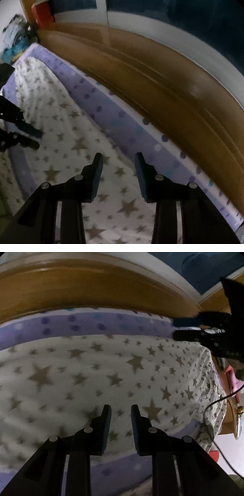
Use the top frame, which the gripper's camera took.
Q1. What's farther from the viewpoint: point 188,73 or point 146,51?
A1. point 146,51

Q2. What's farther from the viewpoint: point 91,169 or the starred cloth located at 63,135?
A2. the starred cloth located at 63,135

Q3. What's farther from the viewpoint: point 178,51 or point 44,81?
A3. point 44,81

